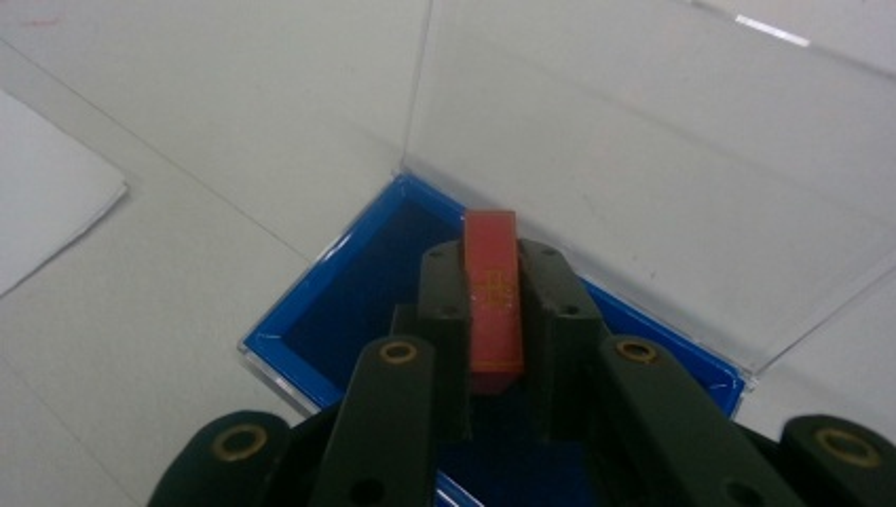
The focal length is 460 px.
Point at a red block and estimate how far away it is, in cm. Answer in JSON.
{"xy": [489, 227], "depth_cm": 10.3}
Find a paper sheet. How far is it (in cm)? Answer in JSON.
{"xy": [64, 184], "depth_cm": 19.3}
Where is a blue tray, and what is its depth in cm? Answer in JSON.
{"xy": [508, 470], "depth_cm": 12.9}
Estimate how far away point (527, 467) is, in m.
0.129
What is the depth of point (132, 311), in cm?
16.8
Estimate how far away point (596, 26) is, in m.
0.232
